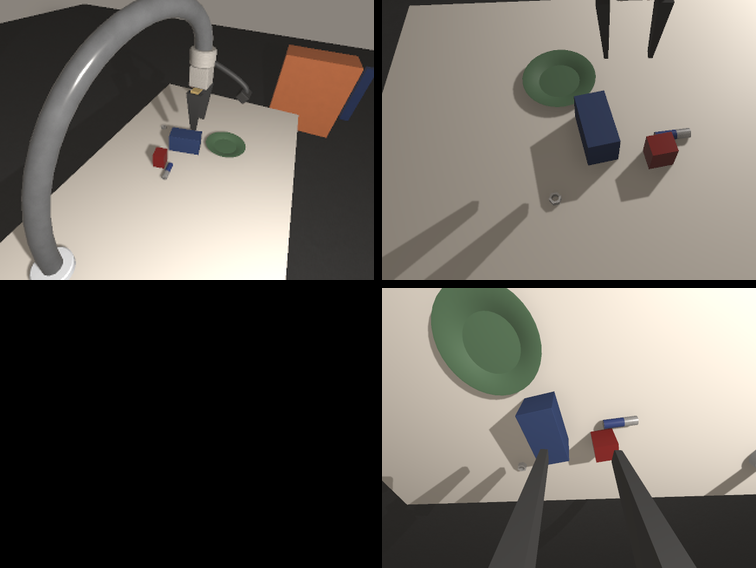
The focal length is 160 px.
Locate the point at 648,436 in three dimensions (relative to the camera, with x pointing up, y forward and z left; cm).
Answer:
(-1.8, 34.6, -17.0)

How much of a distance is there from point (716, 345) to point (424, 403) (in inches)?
19.81

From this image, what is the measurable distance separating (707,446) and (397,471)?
73.9cm

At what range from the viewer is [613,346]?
24.8 cm

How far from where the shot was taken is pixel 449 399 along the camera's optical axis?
0.957 ft

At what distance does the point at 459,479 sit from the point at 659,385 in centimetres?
50.5

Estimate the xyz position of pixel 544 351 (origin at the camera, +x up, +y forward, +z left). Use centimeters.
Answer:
(11.9, 25.0, 3.9)

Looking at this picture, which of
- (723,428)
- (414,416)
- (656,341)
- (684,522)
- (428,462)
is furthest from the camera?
(684,522)

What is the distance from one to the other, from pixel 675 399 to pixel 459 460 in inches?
18.81

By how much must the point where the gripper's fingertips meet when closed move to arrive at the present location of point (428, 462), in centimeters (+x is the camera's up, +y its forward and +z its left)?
(-5.4, 22.3, 34.0)

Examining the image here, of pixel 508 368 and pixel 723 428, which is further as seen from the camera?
pixel 723 428

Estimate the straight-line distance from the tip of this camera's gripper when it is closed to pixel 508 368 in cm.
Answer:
19.4

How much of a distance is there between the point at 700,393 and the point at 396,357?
1.687 ft

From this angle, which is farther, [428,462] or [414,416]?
[428,462]

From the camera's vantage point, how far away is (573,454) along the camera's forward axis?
1.220 ft

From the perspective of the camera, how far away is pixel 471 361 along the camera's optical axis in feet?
0.825

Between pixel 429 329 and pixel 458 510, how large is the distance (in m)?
2.047

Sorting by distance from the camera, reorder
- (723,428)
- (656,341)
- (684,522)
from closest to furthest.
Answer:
(656,341) < (723,428) < (684,522)

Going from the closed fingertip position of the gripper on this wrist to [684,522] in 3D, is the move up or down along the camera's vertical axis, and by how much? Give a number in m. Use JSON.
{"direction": "down", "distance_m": 1.107}

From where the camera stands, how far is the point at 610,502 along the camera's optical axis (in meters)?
1.672

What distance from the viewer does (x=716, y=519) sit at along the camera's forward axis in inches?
74.95

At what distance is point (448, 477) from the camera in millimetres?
408

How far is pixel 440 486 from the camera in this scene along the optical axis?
1.401 ft

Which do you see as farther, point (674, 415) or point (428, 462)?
point (428, 462)

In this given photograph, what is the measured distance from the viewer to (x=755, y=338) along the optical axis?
0.804 ft

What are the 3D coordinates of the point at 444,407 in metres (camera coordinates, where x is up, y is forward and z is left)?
(0.039, 0.300, 0.233)

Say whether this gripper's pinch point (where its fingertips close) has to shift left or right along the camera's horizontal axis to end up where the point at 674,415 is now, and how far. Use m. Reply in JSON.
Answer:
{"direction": "right", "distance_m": 0.197}
